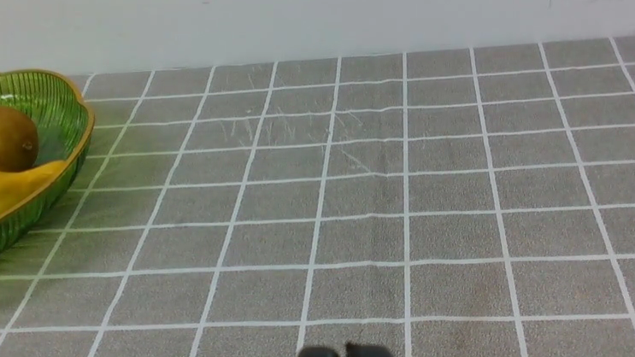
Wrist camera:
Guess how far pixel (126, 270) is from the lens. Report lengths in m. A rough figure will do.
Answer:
0.41 meters
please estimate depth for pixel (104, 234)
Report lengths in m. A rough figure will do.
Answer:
0.44 meters
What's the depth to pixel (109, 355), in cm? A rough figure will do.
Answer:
36 centimeters
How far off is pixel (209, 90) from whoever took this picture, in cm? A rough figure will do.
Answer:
58 centimeters
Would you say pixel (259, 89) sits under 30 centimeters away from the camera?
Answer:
No
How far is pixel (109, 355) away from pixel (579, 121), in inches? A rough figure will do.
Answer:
12 inches
